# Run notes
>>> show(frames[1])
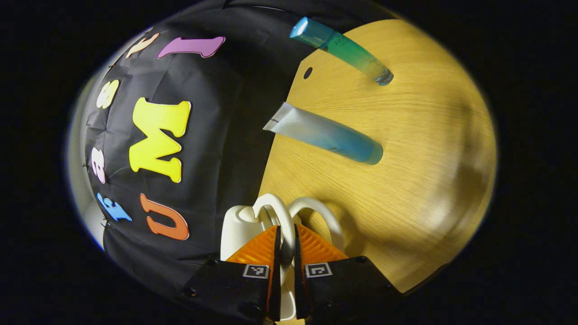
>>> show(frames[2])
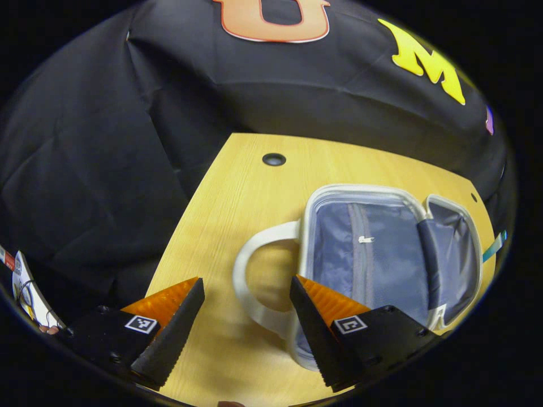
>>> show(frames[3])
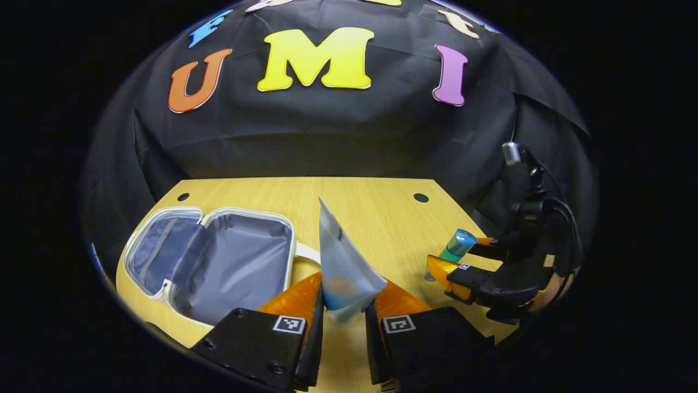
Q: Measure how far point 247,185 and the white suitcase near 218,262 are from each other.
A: Close to 33.9cm.
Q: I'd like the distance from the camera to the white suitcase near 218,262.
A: I'd estimate 24.8cm.
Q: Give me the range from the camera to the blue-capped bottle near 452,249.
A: Around 21.1cm.
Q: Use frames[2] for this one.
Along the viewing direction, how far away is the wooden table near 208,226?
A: About 23.4cm from the camera.
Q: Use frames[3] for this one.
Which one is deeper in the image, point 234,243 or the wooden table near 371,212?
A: The wooden table near 371,212.
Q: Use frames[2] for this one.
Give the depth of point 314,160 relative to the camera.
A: Close to 36.8cm.
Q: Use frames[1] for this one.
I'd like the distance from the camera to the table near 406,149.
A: Roughly 12.0cm from the viewpoint.
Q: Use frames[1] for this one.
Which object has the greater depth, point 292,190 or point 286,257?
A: Point 292,190 sits farther back.
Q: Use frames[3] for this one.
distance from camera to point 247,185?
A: I'd estimate 51.3cm.
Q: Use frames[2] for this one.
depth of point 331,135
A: The depth is 43.7cm.
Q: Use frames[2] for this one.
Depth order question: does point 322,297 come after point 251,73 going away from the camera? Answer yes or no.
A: no
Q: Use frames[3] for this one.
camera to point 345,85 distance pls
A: Estimated at 40.6cm.
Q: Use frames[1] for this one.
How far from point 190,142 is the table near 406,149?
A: About 60.5cm apart.
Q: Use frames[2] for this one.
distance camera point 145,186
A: Maybe 40.2cm.
